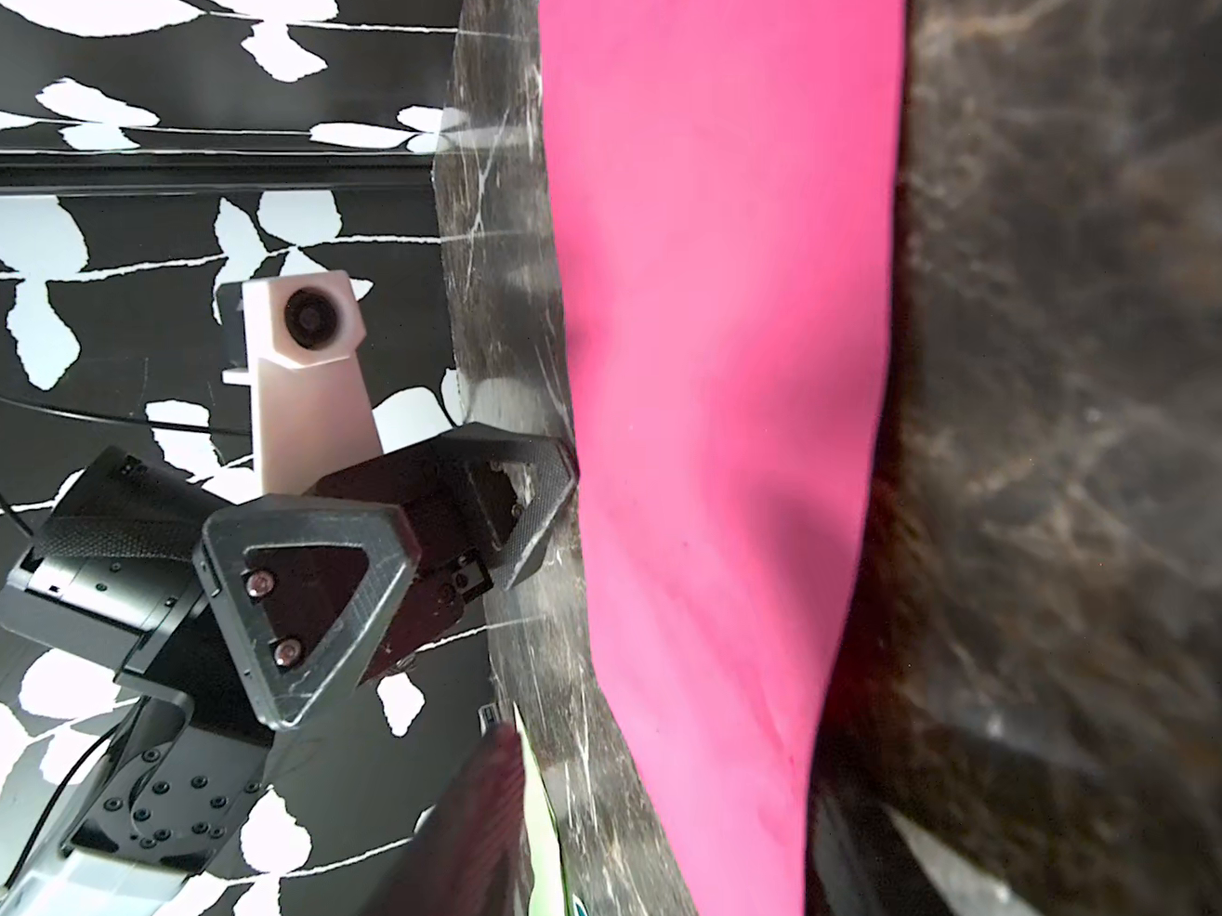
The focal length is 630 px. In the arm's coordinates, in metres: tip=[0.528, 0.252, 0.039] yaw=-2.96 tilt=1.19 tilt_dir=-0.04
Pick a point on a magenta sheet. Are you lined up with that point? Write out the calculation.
Magenta sheet: pixel (724, 3)
Where the gripper would land, going straight down: (768, 706)
Error right in the image ≈ -0.014 m
Error up in the image ≈ 0.100 m
Image right, in the arm's axes = (cos(yaw), sin(yaw)) = (cos(-2.96), sin(-2.96)) = (-0.984, -0.181)
Image up, in the arm's axes = (-sin(yaw), cos(yaw)) = (0.181, -0.984)
Move = error right × image right + error up × image up = -0.014 × (-0.984, -0.181) + 0.100 × (0.181, -0.984) = (0.032, -0.096) m
Target = tip + move = (0.528, 0.252) + (0.032, -0.096) = (0.560, 0.156) m
Distance to move = √(0.032² + (-0.096)²) = 0.101 m
Lined up (within 0.02 m)? 0.101 ≥ 0.02, so no
